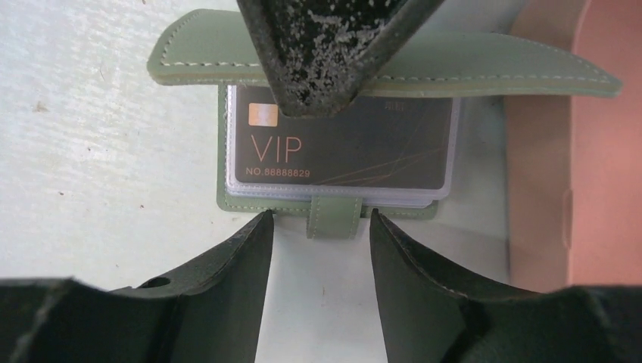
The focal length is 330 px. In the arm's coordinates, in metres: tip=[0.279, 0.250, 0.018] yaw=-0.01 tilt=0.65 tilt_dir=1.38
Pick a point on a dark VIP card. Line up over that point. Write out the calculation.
Dark VIP card: pixel (341, 151)
Where the gripper would land: (320, 218)
Error right in the picture ≈ 0.008 m
Error up in the picture ≈ 0.032 m
Picture right, in the arm's axes = (cos(yaw), sin(yaw)) = (cos(-0.01), sin(-0.01)) = (1.000, -0.010)
Picture up, in the arm's axes = (-sin(yaw), cos(yaw)) = (0.010, 1.000)
Move = error right × picture right + error up × picture up = 0.008 × (1.000, -0.010) + 0.032 × (0.010, 1.000) = (0.008, 0.032) m
New position = tip + move = (0.279, 0.250) + (0.008, 0.032) = (0.287, 0.282) m
Distance to move = √(0.008² + 0.032²) = 0.033 m
Lined up already (within 0.02 m)? 0.033 ≥ 0.02, so no
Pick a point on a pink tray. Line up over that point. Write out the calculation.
Pink tray: pixel (598, 151)
Where the gripper would land: (320, 218)
Error right in the picture ≈ 0.142 m
Error up in the picture ≈ 0.028 m
Picture right, in the arm's axes = (cos(yaw), sin(yaw)) = (cos(-0.01), sin(-0.01)) = (1.000, -0.010)
Picture up, in the arm's axes = (-sin(yaw), cos(yaw)) = (0.010, 1.000)
Move = error right × picture right + error up × picture up = 0.142 × (1.000, -0.010) + 0.028 × (0.010, 1.000) = (0.142, 0.027) m
New position = tip + move = (0.279, 0.250) + (0.142, 0.027) = (0.421, 0.277) m
Distance to move = √(0.142² + 0.027²) = 0.145 m
Lined up already (within 0.02 m)? 0.145 ≥ 0.02, so no
